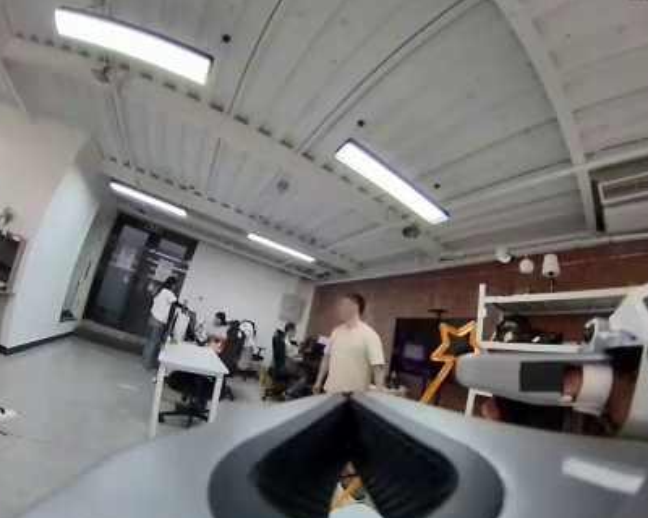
The distance from the camera to the point at x=277, y=81 comes out to 5 ft.
From the point at x=277, y=81 to the point at x=341, y=206 it is 6 ft.
A string stretched from the point at x=503, y=122 to the point at x=436, y=245 would measure 7 ft.
The range from the camera to the point at x=294, y=144 is 8 ft.
The point at x=386, y=120 is at a depth of 6 ft.
The point at x=341, y=206 is at a depth of 10 ft.
